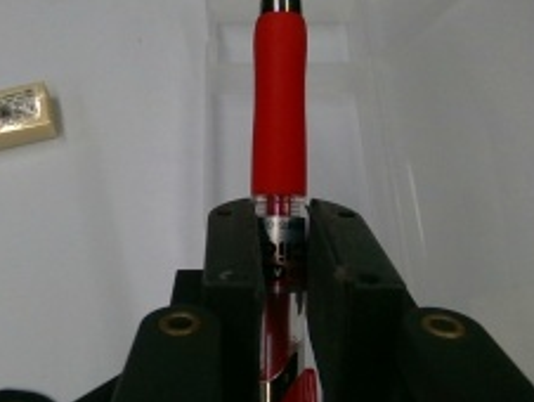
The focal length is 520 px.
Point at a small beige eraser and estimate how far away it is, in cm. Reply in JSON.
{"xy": [10, 112], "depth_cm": 21.6}
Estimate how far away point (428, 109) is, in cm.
19.1
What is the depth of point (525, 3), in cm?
15.3
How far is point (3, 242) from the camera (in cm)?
20.7
